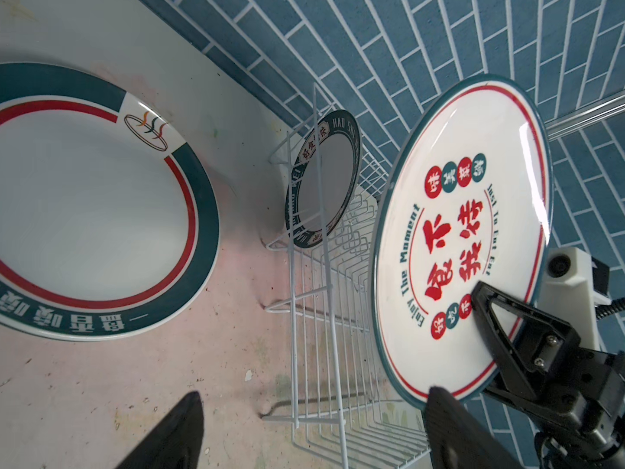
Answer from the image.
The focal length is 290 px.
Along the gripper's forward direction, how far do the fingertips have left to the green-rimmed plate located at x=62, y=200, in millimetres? 151
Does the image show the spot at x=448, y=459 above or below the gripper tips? below
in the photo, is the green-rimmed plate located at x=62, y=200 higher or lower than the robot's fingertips higher
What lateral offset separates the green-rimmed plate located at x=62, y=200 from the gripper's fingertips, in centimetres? left 19.0
